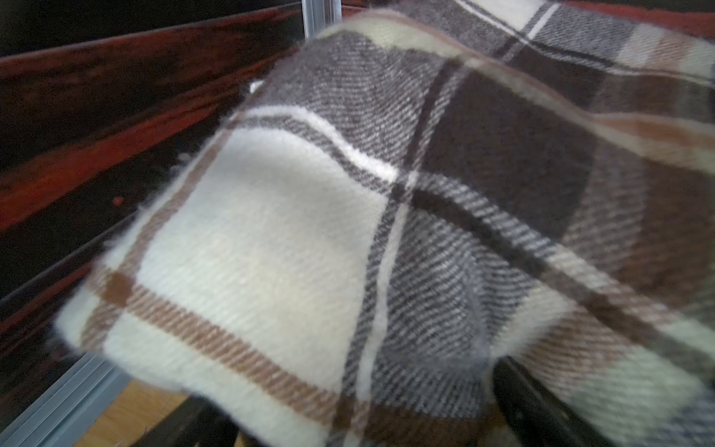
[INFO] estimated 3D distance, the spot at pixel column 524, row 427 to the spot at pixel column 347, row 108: 0.10 m.
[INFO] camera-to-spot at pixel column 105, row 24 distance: 0.17 m.
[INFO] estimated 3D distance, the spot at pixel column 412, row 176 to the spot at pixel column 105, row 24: 0.24 m.
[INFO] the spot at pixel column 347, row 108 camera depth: 0.08 m.
